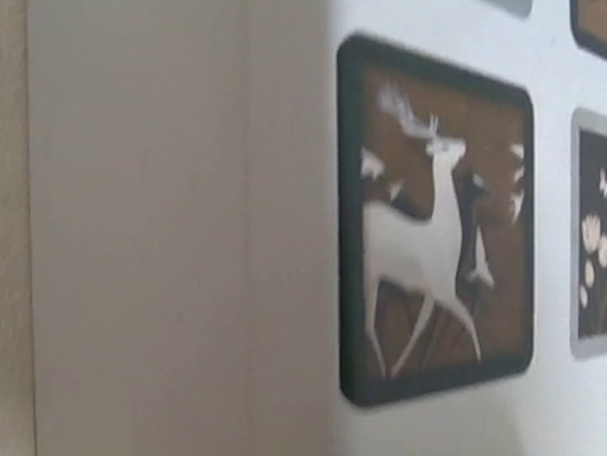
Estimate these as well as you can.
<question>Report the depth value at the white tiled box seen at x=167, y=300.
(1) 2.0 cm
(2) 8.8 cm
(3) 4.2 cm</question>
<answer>(2)</answer>
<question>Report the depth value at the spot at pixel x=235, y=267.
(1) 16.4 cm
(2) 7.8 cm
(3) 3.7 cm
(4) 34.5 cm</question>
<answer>(2)</answer>
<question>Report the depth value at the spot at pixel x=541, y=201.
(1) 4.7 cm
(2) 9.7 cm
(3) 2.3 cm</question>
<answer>(2)</answer>
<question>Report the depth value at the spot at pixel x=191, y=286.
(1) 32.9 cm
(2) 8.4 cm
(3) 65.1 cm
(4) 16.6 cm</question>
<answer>(2)</answer>
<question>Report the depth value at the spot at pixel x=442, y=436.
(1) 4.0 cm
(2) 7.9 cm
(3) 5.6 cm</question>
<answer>(2)</answer>
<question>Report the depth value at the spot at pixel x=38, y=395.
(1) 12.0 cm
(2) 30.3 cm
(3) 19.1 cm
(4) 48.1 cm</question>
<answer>(1)</answer>
